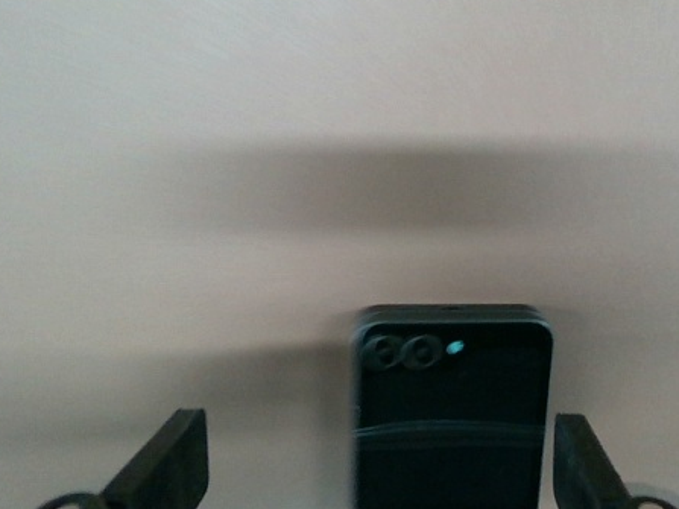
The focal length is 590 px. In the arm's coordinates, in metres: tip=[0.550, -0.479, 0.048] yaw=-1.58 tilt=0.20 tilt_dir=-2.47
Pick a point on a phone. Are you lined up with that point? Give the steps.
Phone: pixel (450, 377)
Spot straight below the gripper: (374, 355)
Error right in the image ≈ 0.026 m
Error up in the image ≈ -0.011 m
Image right, in the arm's axes = (cos(yaw), sin(yaw)) = (cos(-1.58), sin(-1.58)) = (-0.009, -1.000)
Image up, in the arm's axes = (-sin(yaw), cos(yaw)) = (1.000, -0.009)
Move = error right × image right + error up × image up = 0.026 × (-0.009, -1.000) + (-0.011) × (1.000, -0.009) = (-0.011, -0.026) m
New position = tip + move = (0.550, -0.479) + (-0.011, -0.026) = (0.539, -0.505) m
Length of the move = √((-0.011)² + (-0.026)²) = 0.028 m
Lined up (within 0.02 m)? 0.028 ≥ 0.02, so no
